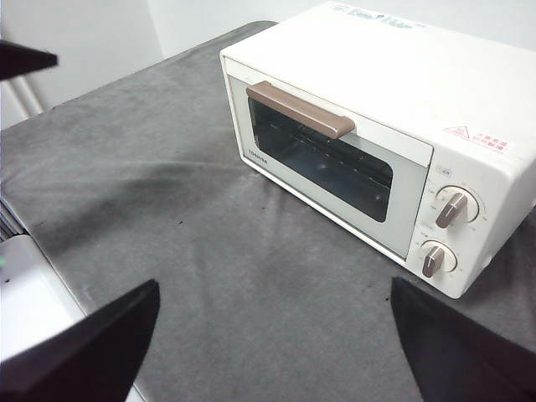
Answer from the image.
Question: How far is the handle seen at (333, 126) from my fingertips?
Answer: approx. 26.0cm

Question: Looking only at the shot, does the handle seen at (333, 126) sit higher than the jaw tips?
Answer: yes

